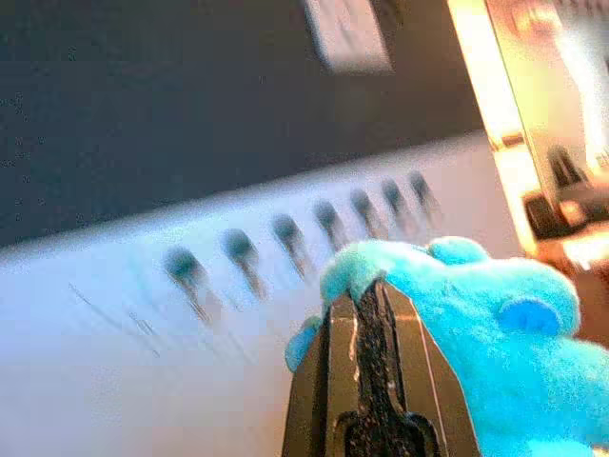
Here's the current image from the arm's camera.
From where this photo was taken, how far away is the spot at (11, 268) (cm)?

20.1 centimetres

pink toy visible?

no

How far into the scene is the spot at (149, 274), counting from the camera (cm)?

23.6 centimetres

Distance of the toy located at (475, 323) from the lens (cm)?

11.1 centimetres

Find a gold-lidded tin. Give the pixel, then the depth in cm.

There isn't a gold-lidded tin in this view.

